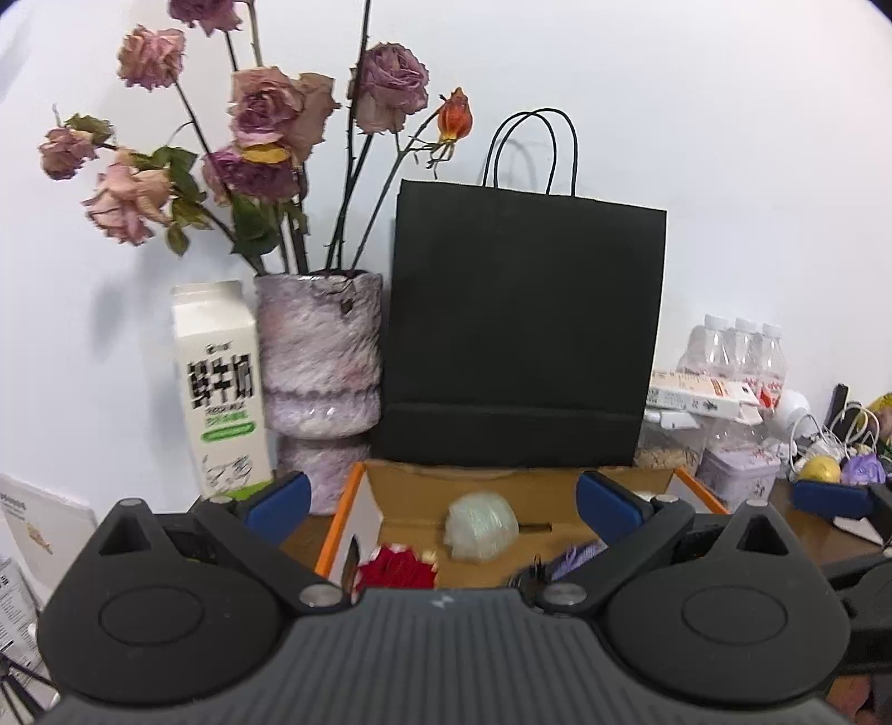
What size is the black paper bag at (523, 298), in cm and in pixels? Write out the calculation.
Actual size ≈ 25.4 cm
Edge pixels: (505, 466), (535, 193)
Apparent size = sqrt((535 - 505)^2 + (466 - 193)^2) = 275 px
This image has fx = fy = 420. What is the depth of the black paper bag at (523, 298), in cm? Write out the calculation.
Depth = focal length * actual size / apparent size = 420 * 25.4 / 275 = 38.8 cm
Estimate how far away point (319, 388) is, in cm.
34.8
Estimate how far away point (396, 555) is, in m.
0.284
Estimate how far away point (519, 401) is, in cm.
38.0
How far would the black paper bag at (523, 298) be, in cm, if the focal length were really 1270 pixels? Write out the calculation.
Depth = focal length * actual size / apparent size = 1270 * 25.4 / 275 = 117.3 cm
